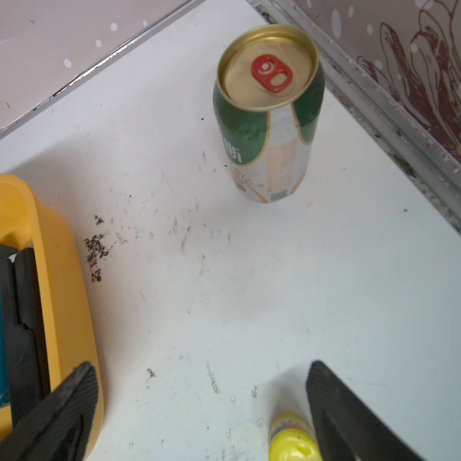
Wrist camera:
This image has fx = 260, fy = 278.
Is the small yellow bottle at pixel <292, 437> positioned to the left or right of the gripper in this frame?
Looks like right.
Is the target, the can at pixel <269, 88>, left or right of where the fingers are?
Looks like right.
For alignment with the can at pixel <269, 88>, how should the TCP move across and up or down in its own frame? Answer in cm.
To line the gripper up with the can at pixel <269, 88> in its own frame, it should move 3.4 centimeters right and 8.8 centimeters up.
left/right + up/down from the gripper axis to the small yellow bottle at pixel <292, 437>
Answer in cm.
It's 5.5 centimeters right and 9.3 centimeters down in the gripper's frame.
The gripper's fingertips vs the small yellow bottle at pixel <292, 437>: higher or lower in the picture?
The gripper's fingertips are higher in the picture.
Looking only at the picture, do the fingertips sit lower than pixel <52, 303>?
Yes.
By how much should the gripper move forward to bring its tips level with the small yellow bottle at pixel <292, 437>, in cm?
Estimated 2.7 centimeters.
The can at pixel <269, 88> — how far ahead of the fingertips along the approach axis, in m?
0.092 meters ahead.
